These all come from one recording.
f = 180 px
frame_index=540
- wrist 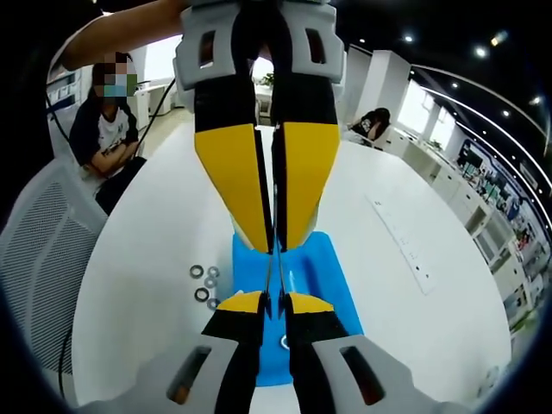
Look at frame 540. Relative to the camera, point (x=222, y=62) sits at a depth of 5.1 cm.
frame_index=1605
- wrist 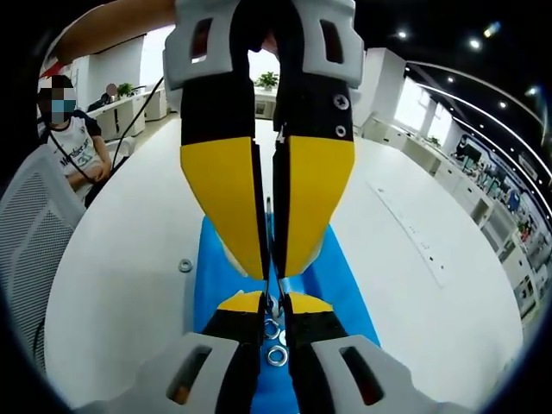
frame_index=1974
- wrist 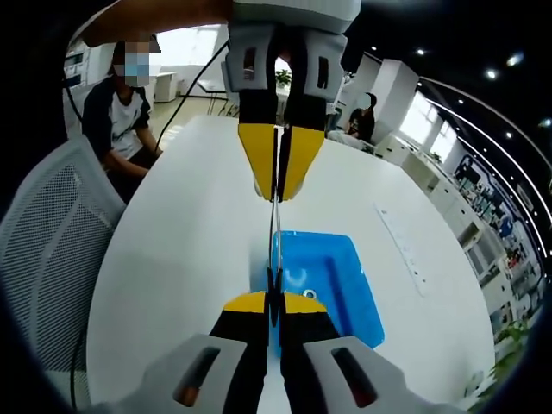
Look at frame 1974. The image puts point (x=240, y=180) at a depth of 37.2 cm.
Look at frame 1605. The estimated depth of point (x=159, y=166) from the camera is 30.7 cm.
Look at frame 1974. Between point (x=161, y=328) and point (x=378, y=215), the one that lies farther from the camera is point (x=378, y=215).
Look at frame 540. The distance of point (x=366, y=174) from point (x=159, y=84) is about 477.4 cm.
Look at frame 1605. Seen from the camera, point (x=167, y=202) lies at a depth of 23.5 cm.
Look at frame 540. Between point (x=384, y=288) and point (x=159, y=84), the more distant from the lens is point (x=159, y=84).
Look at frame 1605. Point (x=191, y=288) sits 15.2 cm from the camera.
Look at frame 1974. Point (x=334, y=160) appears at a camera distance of 60.7 cm.
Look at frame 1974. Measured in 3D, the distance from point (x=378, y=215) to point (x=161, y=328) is 50.8 cm.
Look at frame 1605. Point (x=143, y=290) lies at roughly 13.3 cm from the camera.
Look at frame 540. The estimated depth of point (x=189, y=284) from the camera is 19.5 cm.
